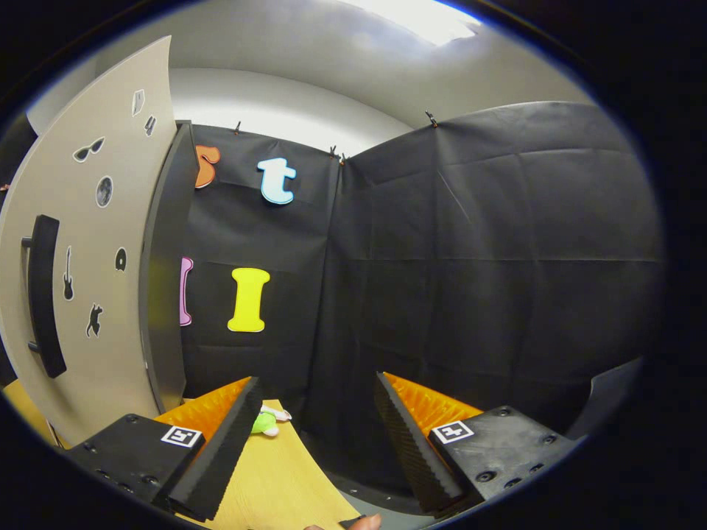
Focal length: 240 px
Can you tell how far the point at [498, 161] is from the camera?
about 58.7 cm
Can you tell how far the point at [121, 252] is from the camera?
about 22.3 cm
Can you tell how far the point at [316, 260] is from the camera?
about 115.9 cm
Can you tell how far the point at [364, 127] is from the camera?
about 153.3 cm
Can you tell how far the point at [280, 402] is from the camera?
about 103.9 cm
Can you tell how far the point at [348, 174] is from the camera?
about 118.5 cm
